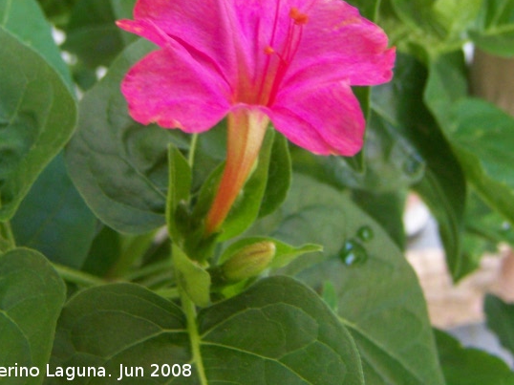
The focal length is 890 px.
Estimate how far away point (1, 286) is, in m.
0.108
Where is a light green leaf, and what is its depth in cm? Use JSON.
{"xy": [229, 343], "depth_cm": 10.5}
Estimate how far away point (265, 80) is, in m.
0.105
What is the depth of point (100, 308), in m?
0.107
